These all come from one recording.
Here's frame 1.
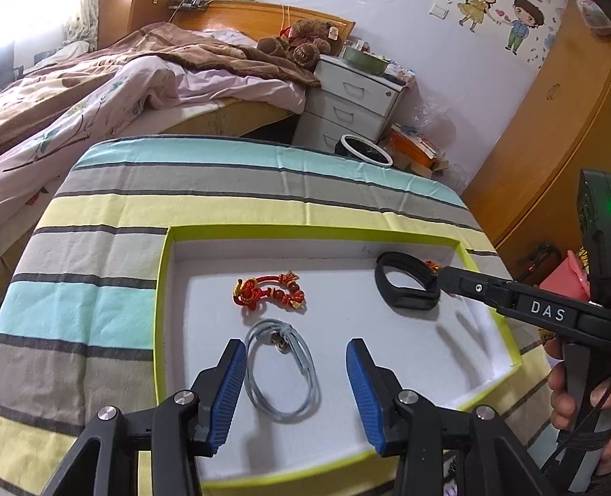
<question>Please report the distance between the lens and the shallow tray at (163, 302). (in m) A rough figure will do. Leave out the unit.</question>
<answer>0.13</answer>
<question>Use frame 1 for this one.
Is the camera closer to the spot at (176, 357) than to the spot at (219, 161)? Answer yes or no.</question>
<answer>yes</answer>
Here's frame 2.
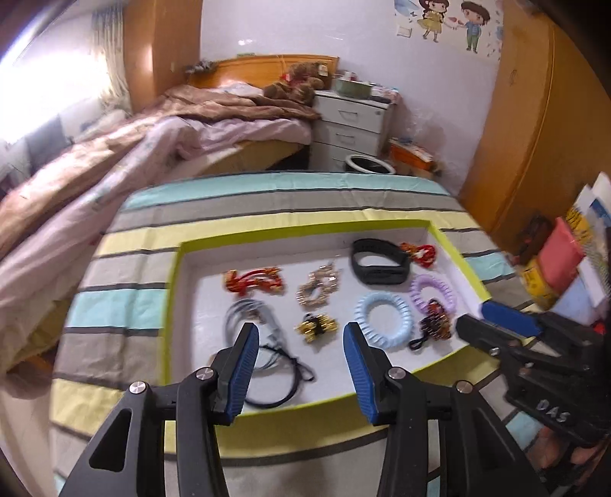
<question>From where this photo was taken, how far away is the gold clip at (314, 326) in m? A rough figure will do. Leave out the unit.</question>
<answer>0.17</answer>
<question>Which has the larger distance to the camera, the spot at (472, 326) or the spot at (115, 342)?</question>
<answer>spot at (115, 342)</answer>
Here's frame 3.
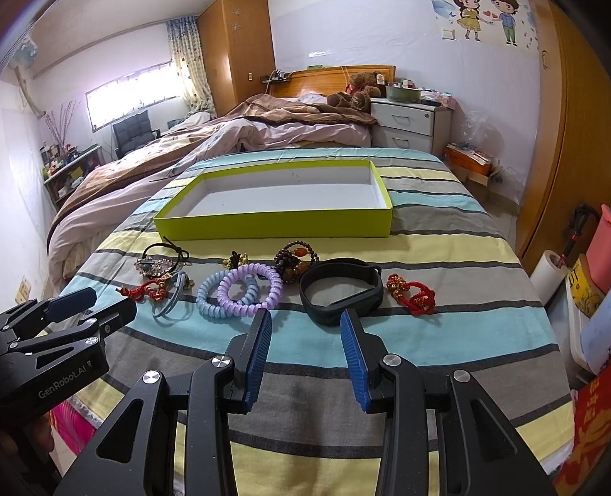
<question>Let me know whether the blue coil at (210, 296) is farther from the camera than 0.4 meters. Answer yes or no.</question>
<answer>no</answer>
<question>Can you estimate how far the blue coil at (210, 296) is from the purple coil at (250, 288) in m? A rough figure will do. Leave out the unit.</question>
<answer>0.04</answer>
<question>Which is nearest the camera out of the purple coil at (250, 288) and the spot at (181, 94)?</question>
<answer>purple coil at (250, 288)</answer>
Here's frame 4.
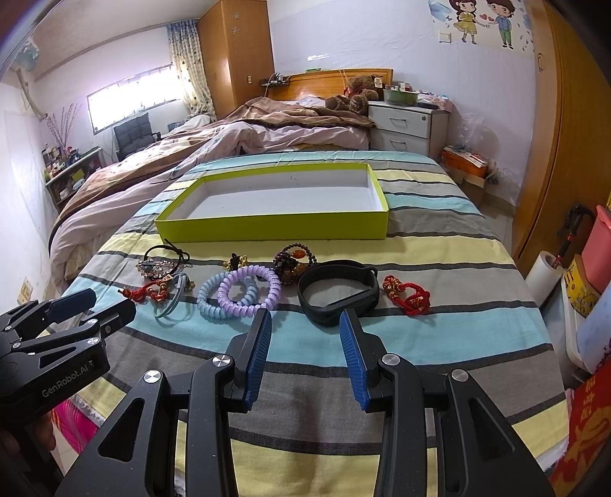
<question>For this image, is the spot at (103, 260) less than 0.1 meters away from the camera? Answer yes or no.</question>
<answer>no</answer>
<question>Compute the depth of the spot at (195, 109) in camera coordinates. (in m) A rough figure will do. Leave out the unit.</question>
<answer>2.26</answer>
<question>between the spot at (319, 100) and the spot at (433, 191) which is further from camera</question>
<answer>spot at (319, 100)</answer>
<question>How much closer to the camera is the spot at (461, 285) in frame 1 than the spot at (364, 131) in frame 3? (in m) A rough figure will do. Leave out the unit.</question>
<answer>1.05</answer>
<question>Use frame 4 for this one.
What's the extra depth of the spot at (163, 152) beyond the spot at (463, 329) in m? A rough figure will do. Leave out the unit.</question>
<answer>1.02</answer>
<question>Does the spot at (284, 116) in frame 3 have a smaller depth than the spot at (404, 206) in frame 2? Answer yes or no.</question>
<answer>no</answer>
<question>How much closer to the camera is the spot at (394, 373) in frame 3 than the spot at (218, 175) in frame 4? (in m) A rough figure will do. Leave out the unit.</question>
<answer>0.29</answer>
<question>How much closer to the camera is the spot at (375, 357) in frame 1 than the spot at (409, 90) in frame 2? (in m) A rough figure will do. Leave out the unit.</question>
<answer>0.90</answer>
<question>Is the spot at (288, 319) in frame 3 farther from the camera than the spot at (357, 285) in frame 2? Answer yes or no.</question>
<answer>no</answer>
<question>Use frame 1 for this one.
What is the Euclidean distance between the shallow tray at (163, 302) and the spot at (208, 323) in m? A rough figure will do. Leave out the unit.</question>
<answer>0.03</answer>
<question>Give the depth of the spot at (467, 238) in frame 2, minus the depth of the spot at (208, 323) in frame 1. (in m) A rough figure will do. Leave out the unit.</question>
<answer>0.14</answer>
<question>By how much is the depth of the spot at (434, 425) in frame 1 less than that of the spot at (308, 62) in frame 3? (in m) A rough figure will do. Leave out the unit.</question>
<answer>1.78</answer>
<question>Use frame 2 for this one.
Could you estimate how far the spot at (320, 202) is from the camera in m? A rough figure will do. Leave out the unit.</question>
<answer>0.31</answer>
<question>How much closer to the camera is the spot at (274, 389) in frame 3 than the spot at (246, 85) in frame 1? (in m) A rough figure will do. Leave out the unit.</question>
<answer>0.66</answer>
